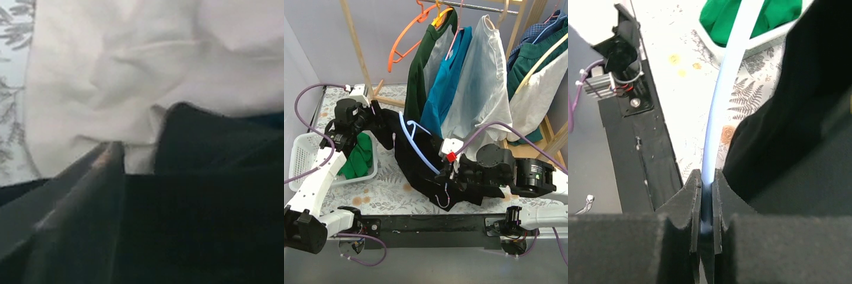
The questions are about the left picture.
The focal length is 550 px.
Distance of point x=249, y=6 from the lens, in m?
0.331 meters

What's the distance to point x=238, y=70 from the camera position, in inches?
13.1 inches

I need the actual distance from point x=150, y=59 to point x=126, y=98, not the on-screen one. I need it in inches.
1.3 inches

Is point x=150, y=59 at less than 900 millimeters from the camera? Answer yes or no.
Yes

